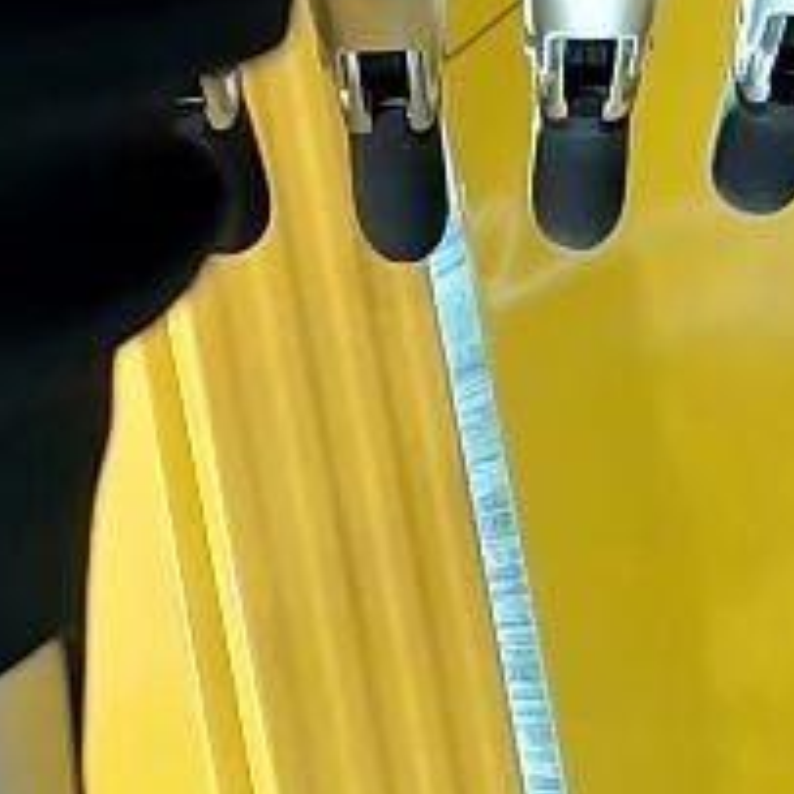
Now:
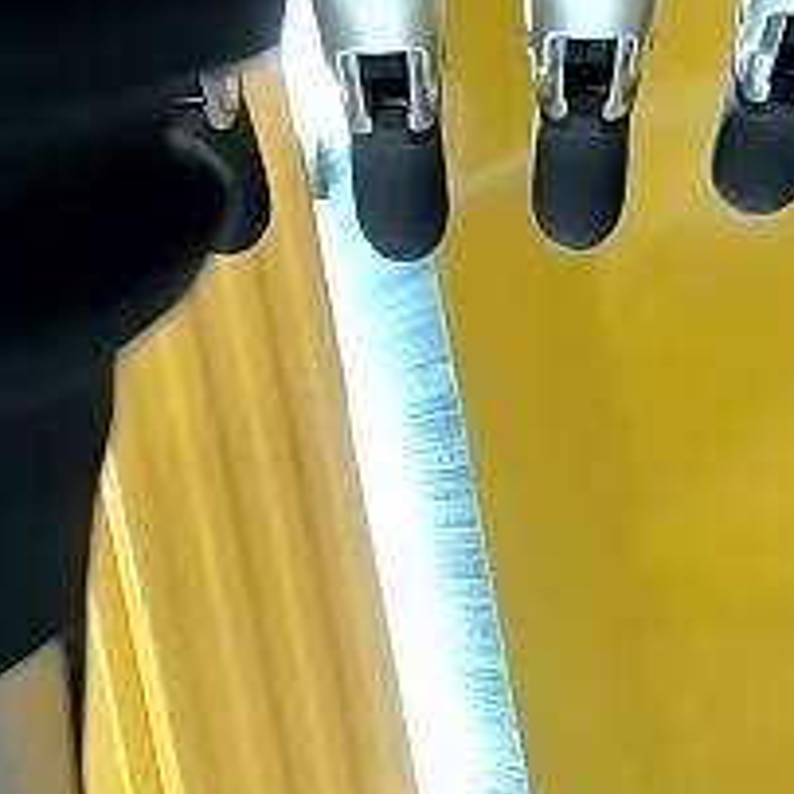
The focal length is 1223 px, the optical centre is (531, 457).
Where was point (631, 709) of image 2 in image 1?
out of view
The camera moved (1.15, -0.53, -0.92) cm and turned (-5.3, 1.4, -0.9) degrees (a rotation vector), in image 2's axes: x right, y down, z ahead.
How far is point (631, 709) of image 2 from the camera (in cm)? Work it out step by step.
In image 1: out of view, so can't triangulate
Estimated depth ≈ 54.5 cm
